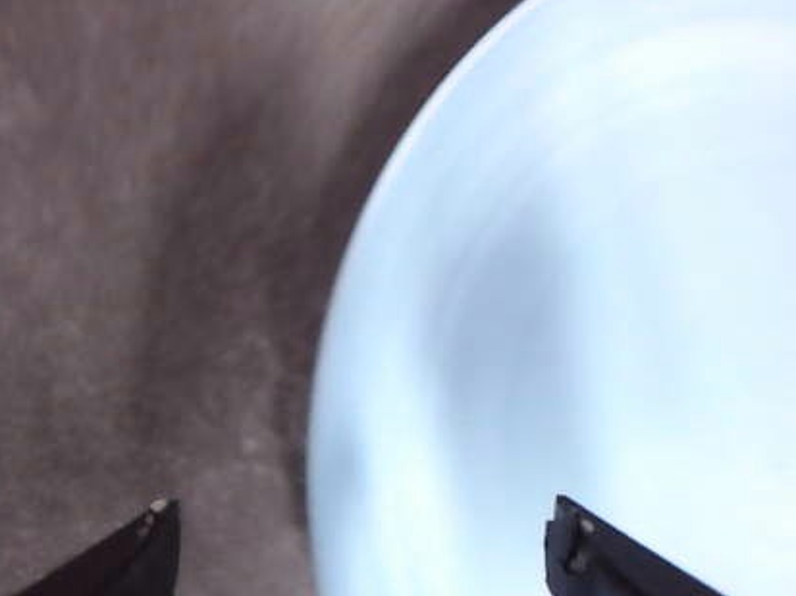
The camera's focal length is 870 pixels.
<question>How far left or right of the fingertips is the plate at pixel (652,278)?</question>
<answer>Roughly 5.6 cm to the right.</answer>
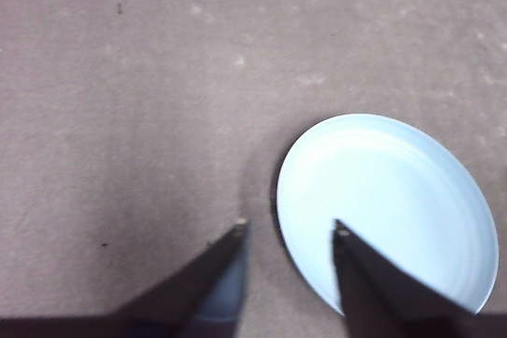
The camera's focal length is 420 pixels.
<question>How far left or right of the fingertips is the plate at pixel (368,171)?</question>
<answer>Roughly 7.3 cm to the right.</answer>
